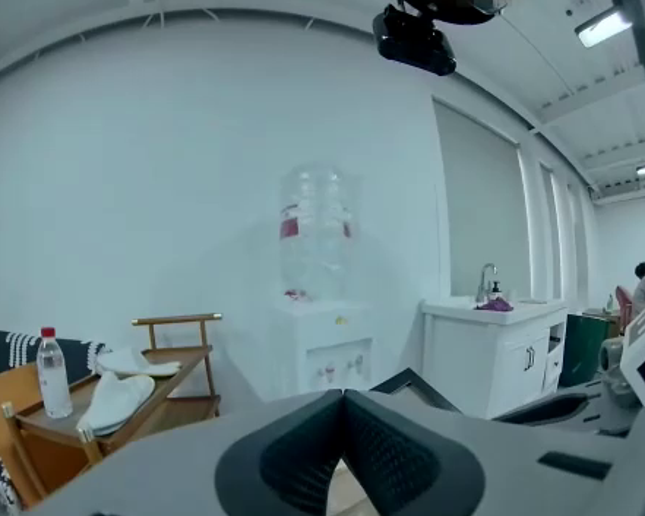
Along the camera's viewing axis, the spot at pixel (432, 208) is 1259 mm out.
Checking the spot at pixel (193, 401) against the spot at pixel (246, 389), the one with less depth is the spot at pixel (193, 401).
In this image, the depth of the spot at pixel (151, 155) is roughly 929 mm.
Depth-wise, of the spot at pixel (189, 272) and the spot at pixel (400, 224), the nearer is the spot at pixel (189, 272).
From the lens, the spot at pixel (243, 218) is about 1013 mm away.
